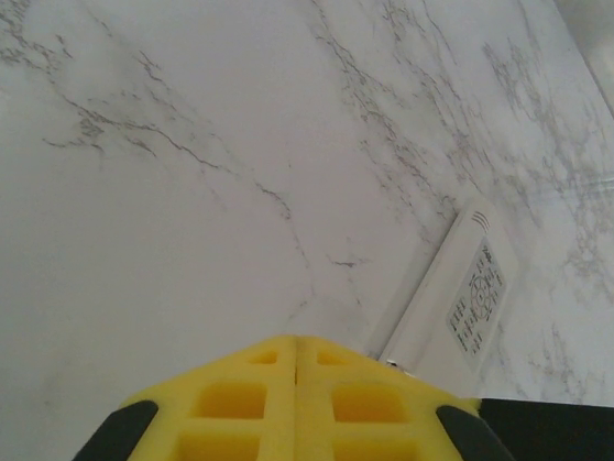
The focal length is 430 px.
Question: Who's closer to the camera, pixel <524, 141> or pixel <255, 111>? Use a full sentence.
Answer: Of pixel <524, 141> and pixel <255, 111>, the camera is closer to pixel <255, 111>.

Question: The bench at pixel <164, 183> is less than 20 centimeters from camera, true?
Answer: yes

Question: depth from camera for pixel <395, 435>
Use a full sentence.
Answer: Relative to the camera, pixel <395, 435> sits at a depth of 5.8 centimeters.

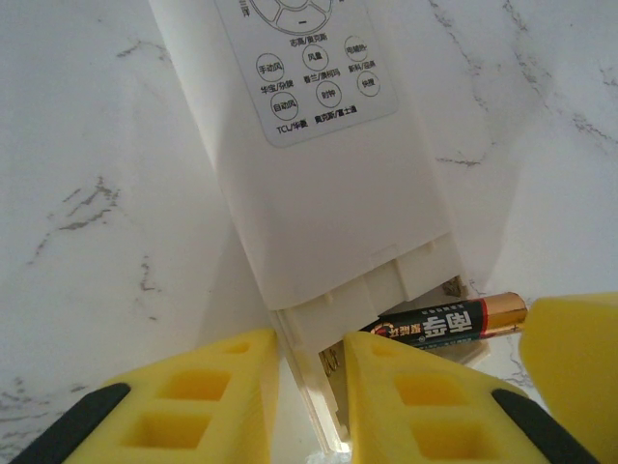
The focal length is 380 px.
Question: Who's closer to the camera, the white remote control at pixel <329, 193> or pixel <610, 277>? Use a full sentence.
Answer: Of the white remote control at pixel <329, 193> and pixel <610, 277>, the camera is closer to the white remote control at pixel <329, 193>.

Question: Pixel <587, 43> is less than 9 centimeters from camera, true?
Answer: no

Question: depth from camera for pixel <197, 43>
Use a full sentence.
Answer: Relative to the camera, pixel <197, 43> sits at a depth of 7.5 centimeters.

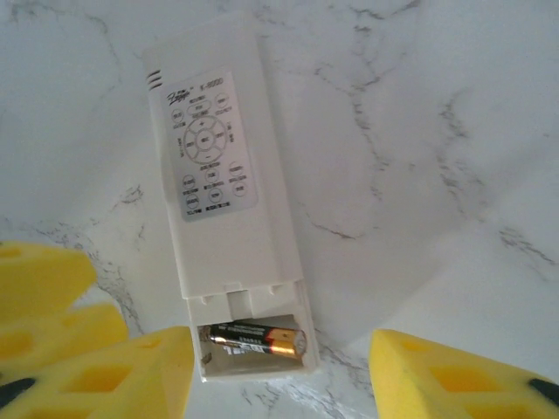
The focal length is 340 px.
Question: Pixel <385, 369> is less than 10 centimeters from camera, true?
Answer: yes

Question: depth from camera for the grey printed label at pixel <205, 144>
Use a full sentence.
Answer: Relative to the camera, the grey printed label at pixel <205, 144> sits at a depth of 14.5 centimeters.

